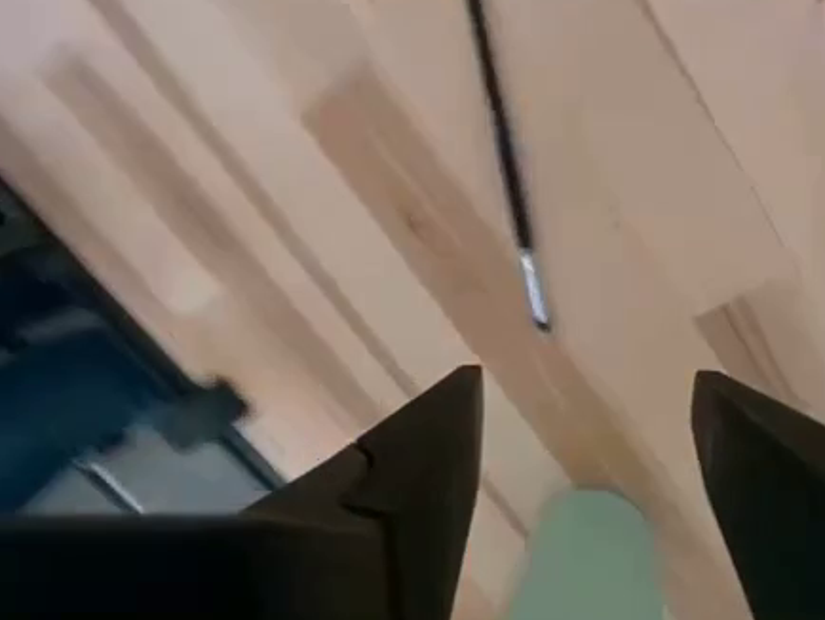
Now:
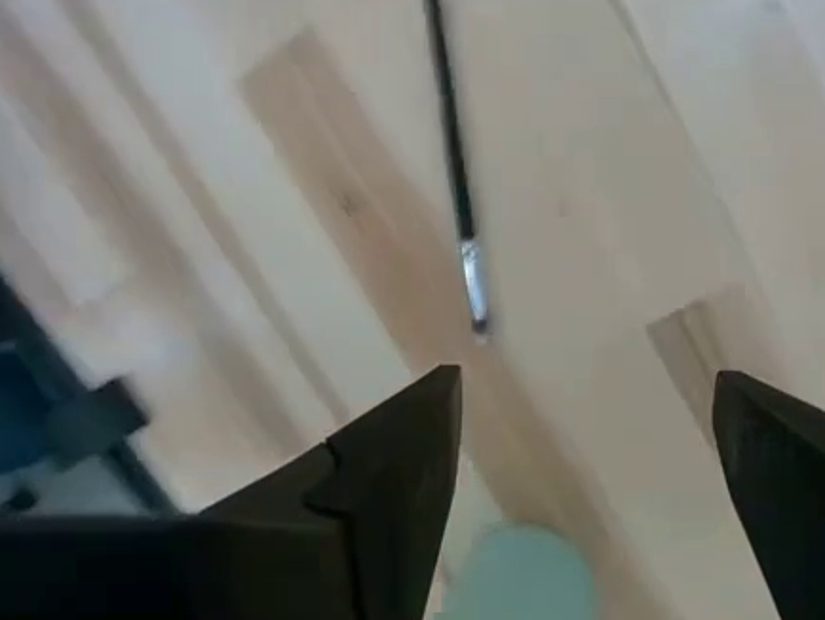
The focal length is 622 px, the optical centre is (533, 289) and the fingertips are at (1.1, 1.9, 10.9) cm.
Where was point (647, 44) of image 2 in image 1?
[687, 63]
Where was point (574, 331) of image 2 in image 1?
[627, 325]
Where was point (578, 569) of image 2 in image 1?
[641, 529]
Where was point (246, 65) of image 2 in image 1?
[307, 97]
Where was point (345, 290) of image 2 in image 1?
[415, 296]
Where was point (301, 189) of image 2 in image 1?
[368, 209]
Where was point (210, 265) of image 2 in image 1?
[289, 278]
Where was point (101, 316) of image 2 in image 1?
[198, 325]
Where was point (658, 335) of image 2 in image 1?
[705, 325]
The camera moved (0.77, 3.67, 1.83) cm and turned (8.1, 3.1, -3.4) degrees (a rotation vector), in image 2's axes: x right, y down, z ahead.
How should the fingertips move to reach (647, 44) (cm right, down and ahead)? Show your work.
In image 1: (687, 63)
Lens distortion: small
With the camera's turn undone = (687, 63) rotated by (-8.1, -3.1, 3.4) degrees = (656, 168)
Parallax in y = 168 - 44 = 124 px
Pixels from centre = 168 - 289 = -121 px
Depth = (focal length * move down - pixels from centre * move ahead) / parallax = (622 * 3.67 - (-121) * 1.83) / 124 = (2282.74 - (-221.43)) / 124 = 2504.17 / 124 = 20.2 cm
Right of the camera = (x - centre x) * depth / focal length = (647 - 533) * 20.2 / 622 = 3.7 cm
Down from the camera = (y - centre y) * depth / focal length = (44 - 289) * 20.2 / 622 = -8.0 cm
From the fingertips = (right, down, depth) - fingertips = (3.7, -8.0, 20.2) - (1.1, 1.9, 10.9) = (2.6, -9.9, 9.3) cm
Between the fingers? no
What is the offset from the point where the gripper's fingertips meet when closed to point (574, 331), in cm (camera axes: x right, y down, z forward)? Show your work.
In image 1: (627, 325)
Lens distortion: small
With the camera's turn undone = (627, 325) rotated by (-8.1, -3.1, 3.4) degrees = (589, 419)
Parallax in y = 419 - 331 = 88 px
Pixels from centre = 419 - 289 = 130 px
Depth = (focal length * move down - pixels from centre * move ahead) / parallax = (622 * 3.67 - 130 * 1.83) / 88 = (2282.74 - 237.9) / 88 = 2044.84 / 88 = 23.2 cm
Right of the camera = (x - centre x) * depth / focal length = (574 - 533) * 23.2 / 622 = 1.5 cm
Down from the camera = (y - centre y) * depth / focal length = (331 - 289) * 23.2 / 622 = 1.6 cm
From the fingertips = (right, down, depth) - fingertips = (1.5, 1.6, 23.2) - (1.1, 1.9, 10.9) = (0.4, -0.3, 12.3) cm
Between the fingers? no
